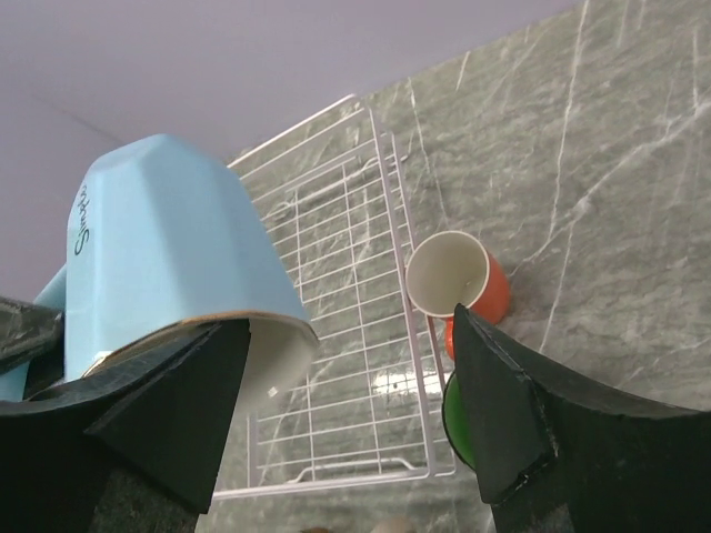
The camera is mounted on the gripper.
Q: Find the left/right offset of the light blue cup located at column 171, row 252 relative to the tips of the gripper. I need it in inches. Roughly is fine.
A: 2 in to the left
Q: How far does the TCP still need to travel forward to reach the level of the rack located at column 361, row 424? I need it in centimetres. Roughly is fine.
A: approx. 10 cm
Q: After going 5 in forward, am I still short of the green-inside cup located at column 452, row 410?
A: no
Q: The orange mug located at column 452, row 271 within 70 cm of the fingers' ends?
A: yes
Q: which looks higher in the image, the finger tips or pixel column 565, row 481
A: the finger tips
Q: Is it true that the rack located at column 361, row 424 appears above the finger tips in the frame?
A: no
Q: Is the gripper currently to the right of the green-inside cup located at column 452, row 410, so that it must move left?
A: no
